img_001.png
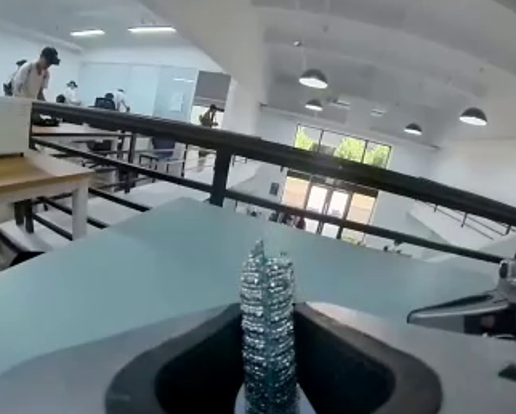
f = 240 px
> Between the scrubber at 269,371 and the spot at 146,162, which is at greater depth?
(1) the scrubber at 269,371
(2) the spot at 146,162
2
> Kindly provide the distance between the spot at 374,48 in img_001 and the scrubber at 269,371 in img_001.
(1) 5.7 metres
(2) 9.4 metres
1
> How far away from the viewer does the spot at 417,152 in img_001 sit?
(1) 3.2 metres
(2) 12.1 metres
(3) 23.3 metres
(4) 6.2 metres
4
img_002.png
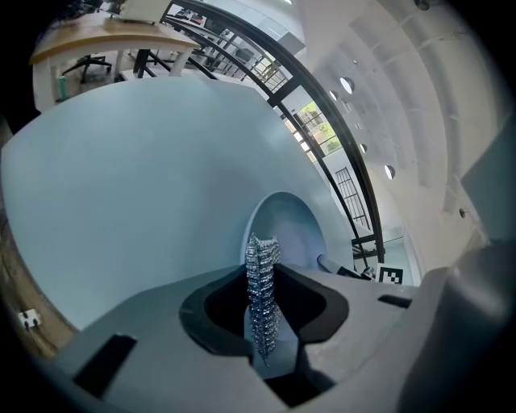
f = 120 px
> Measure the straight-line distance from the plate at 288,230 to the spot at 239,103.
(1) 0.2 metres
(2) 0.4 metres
2
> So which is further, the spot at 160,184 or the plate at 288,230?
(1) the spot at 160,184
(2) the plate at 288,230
2
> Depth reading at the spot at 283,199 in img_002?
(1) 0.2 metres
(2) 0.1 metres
1
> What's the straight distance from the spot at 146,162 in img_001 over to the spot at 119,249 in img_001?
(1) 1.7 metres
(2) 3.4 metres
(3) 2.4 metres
2
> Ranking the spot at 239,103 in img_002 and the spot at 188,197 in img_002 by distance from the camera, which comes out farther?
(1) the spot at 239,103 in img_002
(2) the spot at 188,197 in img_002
1
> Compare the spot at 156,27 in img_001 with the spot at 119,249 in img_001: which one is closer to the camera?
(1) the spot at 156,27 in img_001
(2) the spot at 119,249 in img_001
2
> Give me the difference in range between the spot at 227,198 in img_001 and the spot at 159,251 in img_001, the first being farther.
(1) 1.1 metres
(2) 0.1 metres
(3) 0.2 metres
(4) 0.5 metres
4
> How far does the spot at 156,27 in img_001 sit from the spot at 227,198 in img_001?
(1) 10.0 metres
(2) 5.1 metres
2
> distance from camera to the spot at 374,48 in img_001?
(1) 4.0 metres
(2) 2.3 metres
1
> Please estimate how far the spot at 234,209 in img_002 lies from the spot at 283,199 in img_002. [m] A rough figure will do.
0.1 metres
